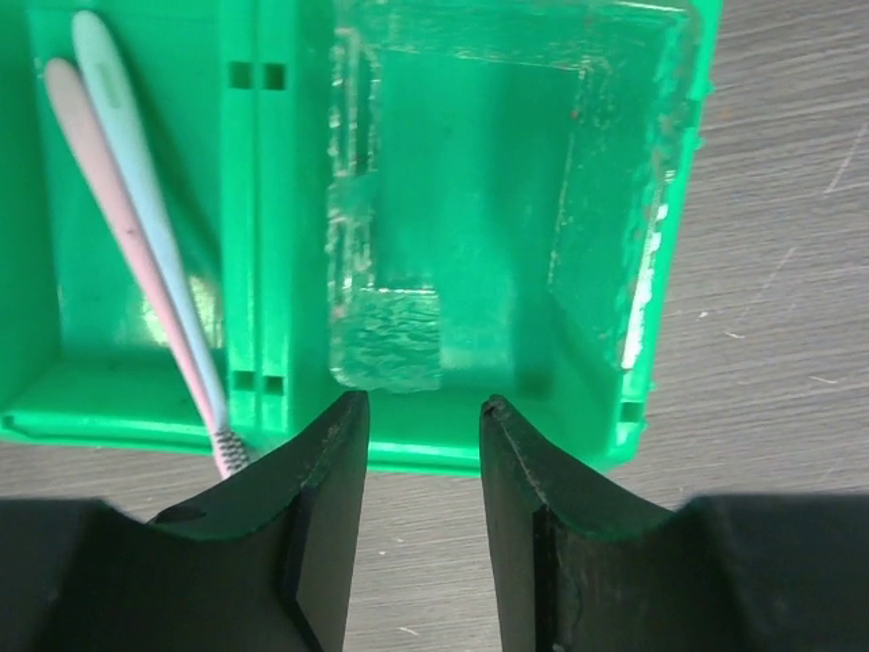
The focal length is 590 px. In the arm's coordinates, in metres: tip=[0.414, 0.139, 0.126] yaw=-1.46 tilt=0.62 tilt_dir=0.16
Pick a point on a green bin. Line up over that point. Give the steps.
Green bin: pixel (424, 152)
Going straight down, the gripper lands at: (432, 311)
Gap right in the picture: about -0.003 m
Gap up in the picture: about 0.066 m
Picture right, in the arm's axes = (cos(yaw), sin(yaw)) = (cos(-1.46), sin(-1.46)) = (0.111, -0.994)
Picture up, in the arm's axes = (-sin(yaw), cos(yaw)) = (0.994, 0.111)
Move = gap right * picture right + gap up * picture up = -0.003 * (0.111, -0.994) + 0.066 * (0.994, 0.111) = (0.065, 0.010) m
Goal = tip + move = (0.414, 0.139) + (0.065, 0.010) = (0.479, 0.149) m
Length of the move = sqrt(0.065^2 + 0.010^2) = 0.066 m
Lined up before the move (within 0.02 m)? 0.066 >= 0.02, so no
